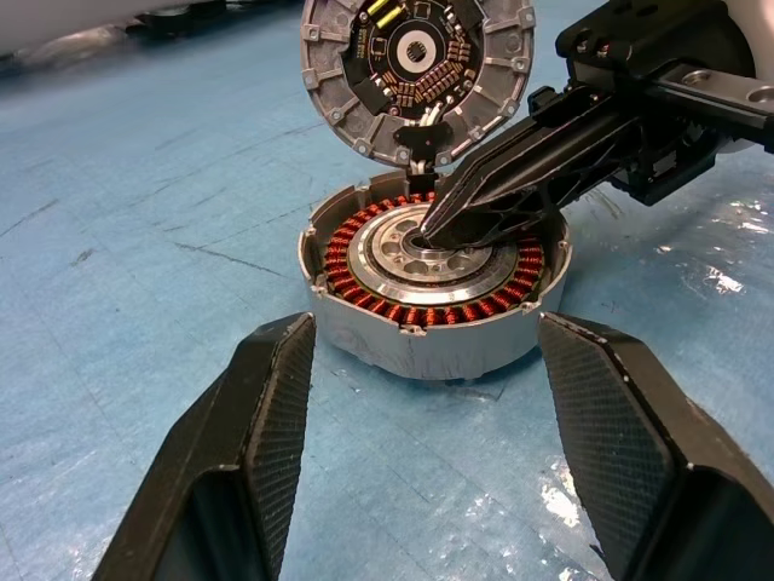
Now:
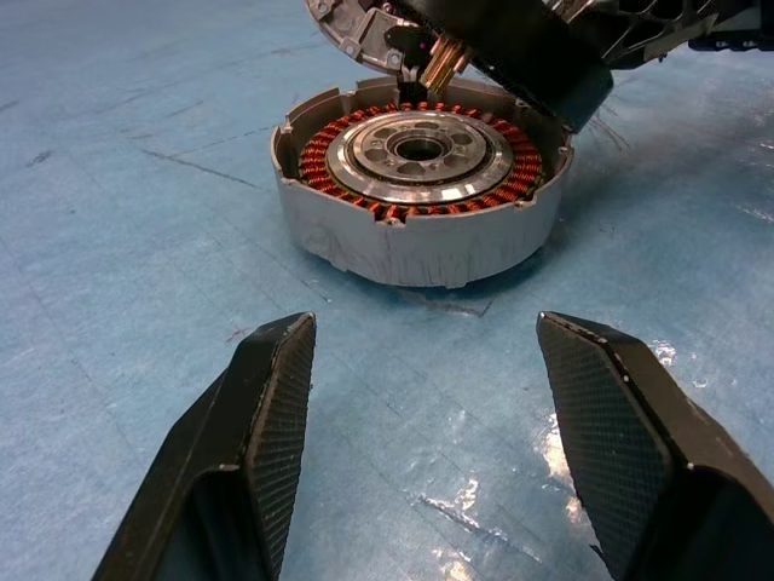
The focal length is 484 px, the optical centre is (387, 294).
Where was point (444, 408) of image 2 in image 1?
[470, 494]
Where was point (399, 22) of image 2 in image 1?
[406, 122]
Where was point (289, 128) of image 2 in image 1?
[313, 230]
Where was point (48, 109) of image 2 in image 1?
[86, 204]
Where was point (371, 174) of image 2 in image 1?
[390, 276]
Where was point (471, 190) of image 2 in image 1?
[481, 289]
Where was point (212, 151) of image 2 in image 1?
[238, 241]
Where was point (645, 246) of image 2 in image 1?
[644, 319]
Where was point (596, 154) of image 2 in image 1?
[594, 224]
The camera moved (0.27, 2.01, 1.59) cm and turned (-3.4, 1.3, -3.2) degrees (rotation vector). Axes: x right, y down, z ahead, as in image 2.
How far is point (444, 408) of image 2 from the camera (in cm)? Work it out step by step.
In image 1: (470, 494)
Lens distortion: small
With the camera's turn undone = (470, 494) rotated by (3.4, -1.3, 3.2) degrees = (447, 464)
Shift in y = 464 - 408 = 56 px
Pixels from centre = 464 - 294 = 170 px
Depth = (focal length · move down - pixels from centre · move ahead) / shift = (484 · 2.01 - 170 · 1.59) / 56 = (972.84 - 270.3) / 56 = 702.54 / 56 = 12.5 cm
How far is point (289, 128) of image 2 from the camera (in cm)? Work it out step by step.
In image 1: (313, 230)
Lens distortion: small
With the camera's turn undone = (313, 230) rotated by (3.4, -1.3, 3.2) degrees = (305, 196)
Shift in y = 196 - 128 = 68 px
Pixels from centre = 196 - 294 = -98 px
Depth = (focal length · move down - pixels from centre · move ahead) / shift = (484 · 2.01 - (-98) · 1.59) / 68 = (972.84 - (-155.82)) / 68 = 1128.66 / 68 = 16.6 cm
